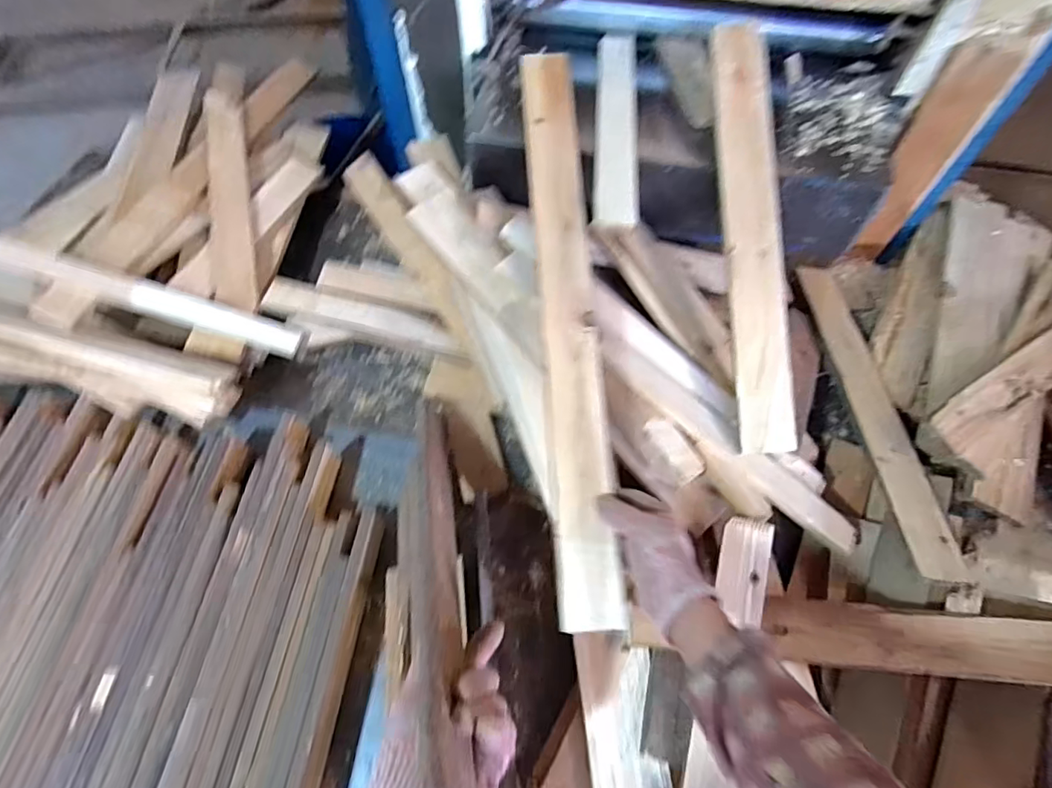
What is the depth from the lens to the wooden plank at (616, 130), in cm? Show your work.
Edge pixels: (617, 35), (616, 227)
Actual size across the line of sight ≈ 24.5 cm
Size in pixels = √((617 - 616)² + (227 - 35)²) = 192 px
Focal length ≈ 530 px
Distance from the camera = focal length · actual size / size in pixels = 530 · 24.5 / 192 = 67.6 cm
